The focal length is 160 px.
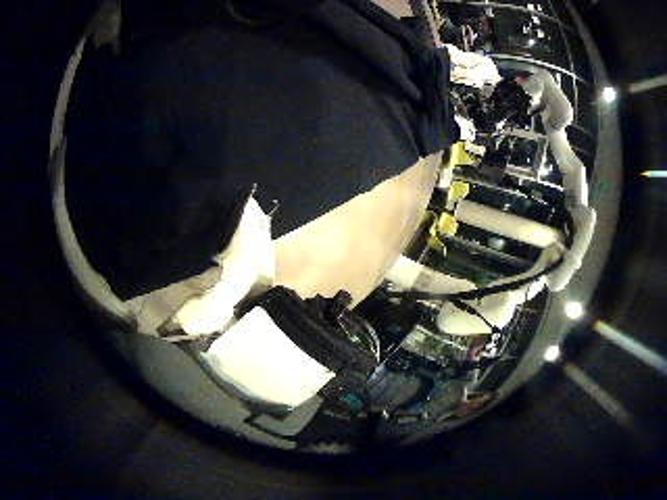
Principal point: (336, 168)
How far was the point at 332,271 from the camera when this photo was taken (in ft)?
0.593

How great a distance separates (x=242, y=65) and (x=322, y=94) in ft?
0.211

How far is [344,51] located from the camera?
0.127m

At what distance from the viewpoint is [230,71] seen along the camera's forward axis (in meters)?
0.074

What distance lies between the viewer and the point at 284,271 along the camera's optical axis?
13.0 centimetres

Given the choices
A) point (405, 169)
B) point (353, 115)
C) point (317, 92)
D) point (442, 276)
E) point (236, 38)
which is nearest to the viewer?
point (236, 38)

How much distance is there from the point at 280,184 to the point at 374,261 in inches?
9.62

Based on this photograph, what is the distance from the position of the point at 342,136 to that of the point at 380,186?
0.102 m

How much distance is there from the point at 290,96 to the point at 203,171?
7.7 cm

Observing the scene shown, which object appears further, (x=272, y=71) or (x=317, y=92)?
(x=317, y=92)

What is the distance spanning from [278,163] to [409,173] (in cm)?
24.7

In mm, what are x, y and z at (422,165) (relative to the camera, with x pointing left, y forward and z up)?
(-192, 325, 7)

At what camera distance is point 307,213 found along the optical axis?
135mm

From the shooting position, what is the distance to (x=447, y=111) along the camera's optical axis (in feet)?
0.870

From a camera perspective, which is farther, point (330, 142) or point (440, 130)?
point (440, 130)

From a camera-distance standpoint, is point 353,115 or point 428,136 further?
point 428,136

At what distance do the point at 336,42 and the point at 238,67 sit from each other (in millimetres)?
89

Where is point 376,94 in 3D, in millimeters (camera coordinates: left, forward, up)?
(-46, 168, 85)

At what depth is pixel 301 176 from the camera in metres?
0.124

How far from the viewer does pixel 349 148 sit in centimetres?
15.4

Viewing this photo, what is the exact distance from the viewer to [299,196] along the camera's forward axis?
12.6 centimetres

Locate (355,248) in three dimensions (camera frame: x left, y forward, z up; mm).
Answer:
(-27, 204, -112)

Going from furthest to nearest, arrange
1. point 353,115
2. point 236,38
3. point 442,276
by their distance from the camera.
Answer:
point 442,276 → point 353,115 → point 236,38
